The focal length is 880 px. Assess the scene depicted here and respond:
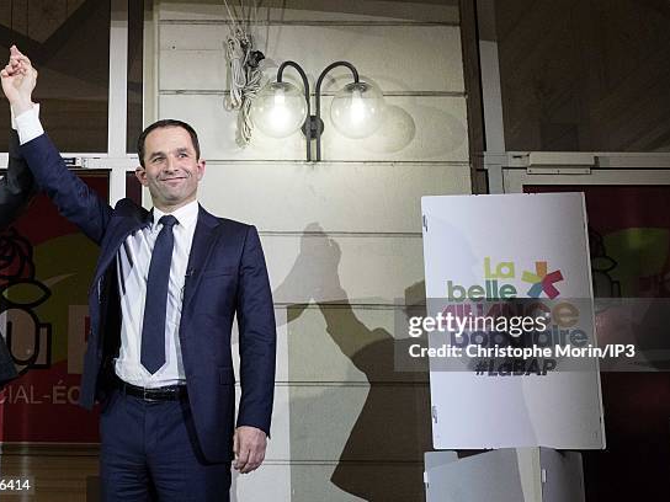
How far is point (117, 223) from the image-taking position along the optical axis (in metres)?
2.23

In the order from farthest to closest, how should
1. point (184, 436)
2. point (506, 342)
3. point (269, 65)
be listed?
point (269, 65) > point (506, 342) > point (184, 436)

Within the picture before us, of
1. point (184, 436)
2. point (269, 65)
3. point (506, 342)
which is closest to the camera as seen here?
point (184, 436)

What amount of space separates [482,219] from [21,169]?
138 centimetres

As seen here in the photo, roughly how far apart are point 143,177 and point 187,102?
95 cm

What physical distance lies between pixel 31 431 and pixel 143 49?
1.44m

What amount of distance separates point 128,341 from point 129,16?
5.59 ft

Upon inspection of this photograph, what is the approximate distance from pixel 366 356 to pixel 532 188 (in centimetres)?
93

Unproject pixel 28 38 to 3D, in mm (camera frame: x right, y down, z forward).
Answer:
(-1156, -802, 3305)

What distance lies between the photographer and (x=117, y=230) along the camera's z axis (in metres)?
2.21

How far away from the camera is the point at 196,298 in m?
2.09

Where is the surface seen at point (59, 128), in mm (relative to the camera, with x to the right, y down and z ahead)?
(-1009, -449, 3211)

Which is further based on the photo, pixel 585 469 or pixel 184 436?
pixel 585 469

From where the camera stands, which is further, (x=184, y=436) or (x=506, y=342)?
(x=506, y=342)

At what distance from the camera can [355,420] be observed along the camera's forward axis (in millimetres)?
3011

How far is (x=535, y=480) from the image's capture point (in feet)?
9.05

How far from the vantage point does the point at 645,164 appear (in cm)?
336

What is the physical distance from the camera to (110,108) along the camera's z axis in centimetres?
323

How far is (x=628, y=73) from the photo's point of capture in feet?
11.4

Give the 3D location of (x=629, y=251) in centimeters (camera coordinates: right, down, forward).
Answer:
(111, 0, 331)

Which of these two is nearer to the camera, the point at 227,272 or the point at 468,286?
the point at 227,272

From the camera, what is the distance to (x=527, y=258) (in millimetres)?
2754

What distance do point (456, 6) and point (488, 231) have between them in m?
1.03
